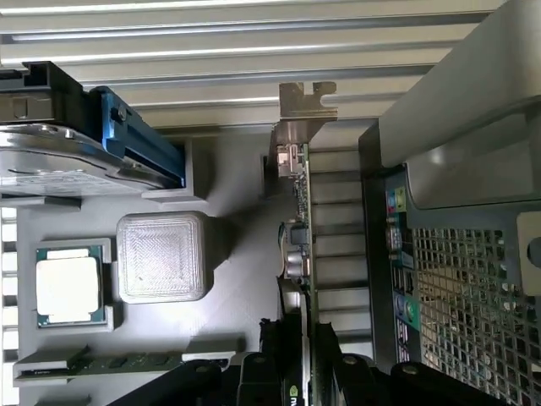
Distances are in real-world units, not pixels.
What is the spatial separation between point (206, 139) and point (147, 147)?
0.098 metres

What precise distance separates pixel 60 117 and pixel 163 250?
0.165 feet

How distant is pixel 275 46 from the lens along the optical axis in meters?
0.260

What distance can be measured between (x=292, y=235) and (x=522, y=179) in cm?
8.9

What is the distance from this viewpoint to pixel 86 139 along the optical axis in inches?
4.35

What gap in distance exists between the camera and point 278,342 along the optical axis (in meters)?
0.128

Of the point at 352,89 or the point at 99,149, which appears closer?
the point at 99,149

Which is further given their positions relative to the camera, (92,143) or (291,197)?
(291,197)

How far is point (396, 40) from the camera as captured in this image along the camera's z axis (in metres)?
0.261

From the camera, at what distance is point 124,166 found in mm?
149

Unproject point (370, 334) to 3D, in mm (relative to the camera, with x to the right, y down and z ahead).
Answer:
(75, 95, 247)

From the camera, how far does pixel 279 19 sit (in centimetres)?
26.1

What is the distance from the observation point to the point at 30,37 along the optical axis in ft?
0.854

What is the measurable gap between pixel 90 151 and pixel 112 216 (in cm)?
14.0

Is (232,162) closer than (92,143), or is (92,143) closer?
(92,143)

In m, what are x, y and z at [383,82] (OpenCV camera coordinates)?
(0.089, -0.097, 0.259)

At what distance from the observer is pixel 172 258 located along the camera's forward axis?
0.104 metres

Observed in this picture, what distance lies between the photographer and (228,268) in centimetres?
24.3

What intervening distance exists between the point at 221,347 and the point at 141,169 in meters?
0.134

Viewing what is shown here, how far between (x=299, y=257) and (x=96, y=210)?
0.561 ft

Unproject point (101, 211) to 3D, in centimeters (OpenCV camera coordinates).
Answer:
(-12.4, 0.3, 24.5)
